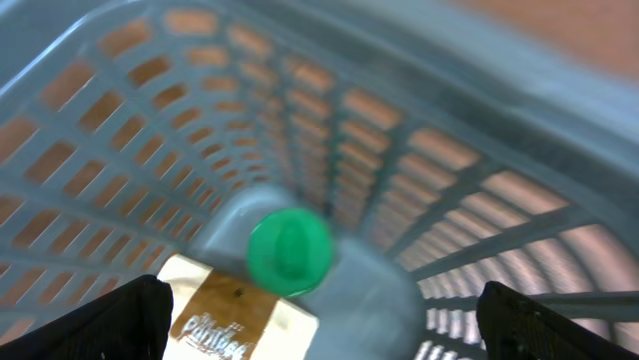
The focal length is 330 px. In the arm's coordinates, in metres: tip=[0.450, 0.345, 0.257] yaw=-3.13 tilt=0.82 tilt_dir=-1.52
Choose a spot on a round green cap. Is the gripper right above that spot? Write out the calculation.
Round green cap: pixel (290, 249)
Where the gripper would land: (328, 302)
Offset right in the picture ≈ -0.029 m
Offset up in the picture ≈ 0.037 m
Picture right, in the arm's axes = (cos(yaw), sin(yaw)) = (cos(-3.13), sin(-3.13)) = (-1.000, -0.012)
Picture up, in the arm's axes = (-sin(yaw), cos(yaw)) = (0.012, -1.000)
Move = offset right × picture right + offset up × picture up = -0.029 × (-1.000, -0.012) + 0.037 × (0.012, -1.000) = (0.029, -0.037) m
New position = tip + move = (0.450, 0.345) + (0.029, -0.037) = (0.479, 0.308) m
Length of the move = √(0.029² + (-0.037)²) = 0.047 m
Lined up (within 0.02 m)? 0.047 ≥ 0.02, so no
